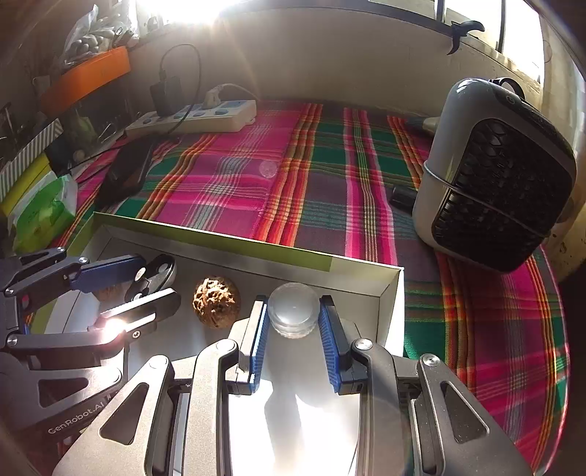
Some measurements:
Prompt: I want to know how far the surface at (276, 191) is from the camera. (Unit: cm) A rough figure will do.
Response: 20 cm.

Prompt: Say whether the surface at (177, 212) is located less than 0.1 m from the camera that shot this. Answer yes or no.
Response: No.

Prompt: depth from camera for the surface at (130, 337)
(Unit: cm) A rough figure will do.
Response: 8 cm.

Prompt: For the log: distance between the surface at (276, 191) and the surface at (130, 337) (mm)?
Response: 160 mm.

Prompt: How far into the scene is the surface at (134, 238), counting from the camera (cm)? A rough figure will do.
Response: 15 cm.

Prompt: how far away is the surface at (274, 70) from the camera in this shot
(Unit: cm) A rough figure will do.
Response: 33 cm.

